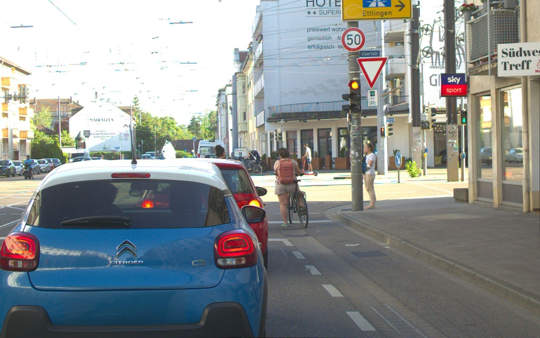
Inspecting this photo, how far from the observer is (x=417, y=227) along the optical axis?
687 inches

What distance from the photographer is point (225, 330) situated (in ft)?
18.2

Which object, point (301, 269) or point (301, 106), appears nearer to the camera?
point (301, 269)

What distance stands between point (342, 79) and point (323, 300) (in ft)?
212

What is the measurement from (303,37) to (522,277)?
211 ft

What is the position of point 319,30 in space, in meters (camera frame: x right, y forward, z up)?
(3.91, 73.98, 10.26)

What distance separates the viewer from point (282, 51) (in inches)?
2914

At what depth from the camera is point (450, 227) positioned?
1701 centimetres

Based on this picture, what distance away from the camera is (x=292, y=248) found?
1599 centimetres

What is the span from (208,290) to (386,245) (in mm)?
10606

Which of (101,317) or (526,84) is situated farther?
(526,84)

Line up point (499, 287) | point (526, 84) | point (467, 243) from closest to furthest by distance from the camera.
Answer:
point (499, 287) → point (467, 243) → point (526, 84)

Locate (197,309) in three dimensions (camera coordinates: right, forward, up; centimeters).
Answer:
(-41, 556, -82)

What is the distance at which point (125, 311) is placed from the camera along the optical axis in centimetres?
557

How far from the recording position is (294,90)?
73883 mm

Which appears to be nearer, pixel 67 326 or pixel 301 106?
pixel 67 326

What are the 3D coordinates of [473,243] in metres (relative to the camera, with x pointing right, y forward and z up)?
(3.06, 14.40, -1.16)

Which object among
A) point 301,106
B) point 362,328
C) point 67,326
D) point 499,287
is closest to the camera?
point 67,326

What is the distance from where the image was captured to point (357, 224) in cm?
2034

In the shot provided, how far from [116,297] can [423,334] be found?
380 cm

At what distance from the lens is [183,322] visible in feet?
18.2

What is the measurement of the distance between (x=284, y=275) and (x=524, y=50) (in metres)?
7.85

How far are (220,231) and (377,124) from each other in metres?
63.1
